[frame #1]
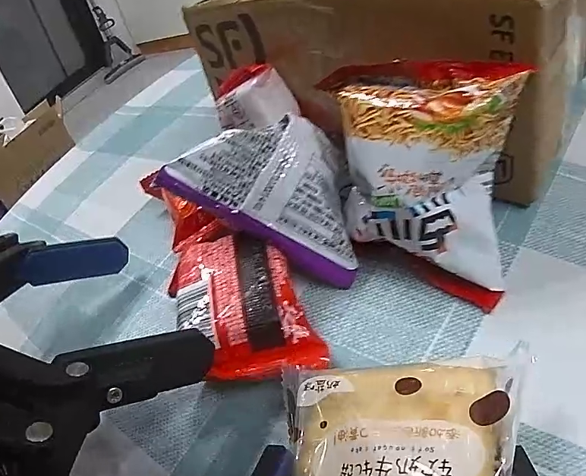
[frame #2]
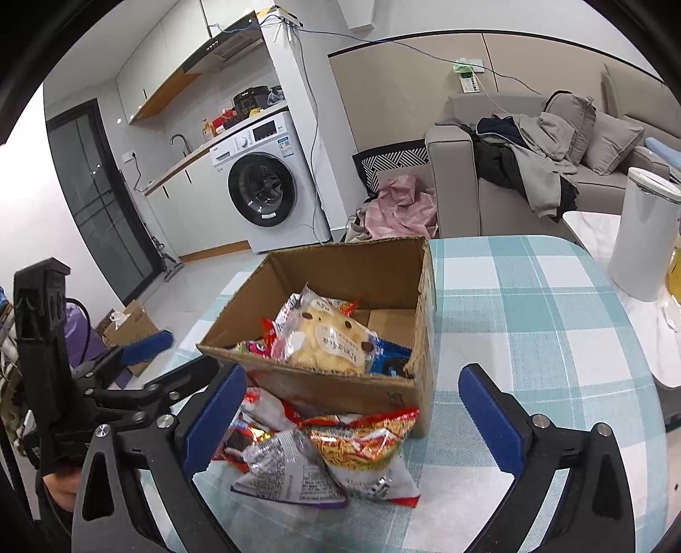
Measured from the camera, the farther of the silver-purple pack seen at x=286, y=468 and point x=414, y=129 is point x=414, y=129.
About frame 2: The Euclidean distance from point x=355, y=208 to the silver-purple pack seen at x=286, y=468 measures 194 cm.
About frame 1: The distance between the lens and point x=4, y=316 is 30 cm.
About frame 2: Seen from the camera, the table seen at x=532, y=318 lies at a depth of 28 cm.
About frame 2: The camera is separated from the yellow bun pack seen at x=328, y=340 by 21 cm.
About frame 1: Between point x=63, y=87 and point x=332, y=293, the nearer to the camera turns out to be point x=332, y=293.
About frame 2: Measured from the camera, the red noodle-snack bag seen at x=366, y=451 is 15 cm away.
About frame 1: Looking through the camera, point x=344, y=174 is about 22 cm away.
